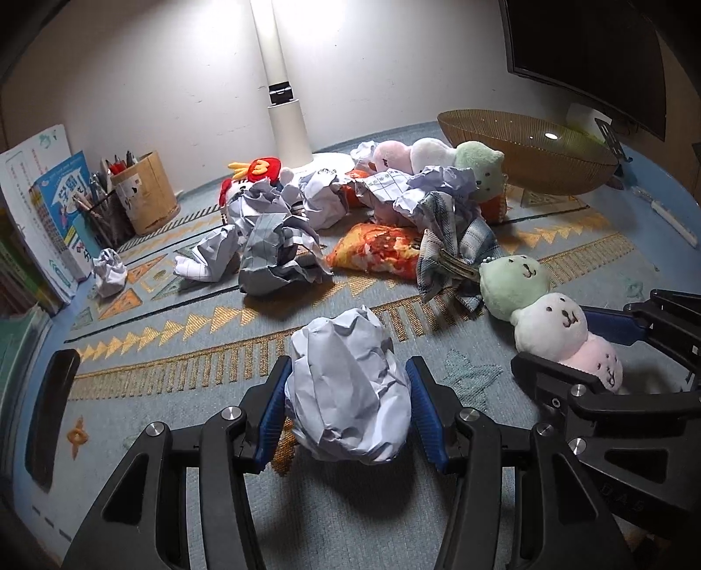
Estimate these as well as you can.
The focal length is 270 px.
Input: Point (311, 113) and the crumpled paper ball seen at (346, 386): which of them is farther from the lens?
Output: Point (311, 113) is more distant.
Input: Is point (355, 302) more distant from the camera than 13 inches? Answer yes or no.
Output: no
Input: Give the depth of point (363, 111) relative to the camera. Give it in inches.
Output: It's about 15.1 inches away.
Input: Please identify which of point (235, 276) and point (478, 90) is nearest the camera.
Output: Point (235, 276) is closer to the camera.
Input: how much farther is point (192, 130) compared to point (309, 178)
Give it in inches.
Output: Roughly 4.2 inches farther from the camera.
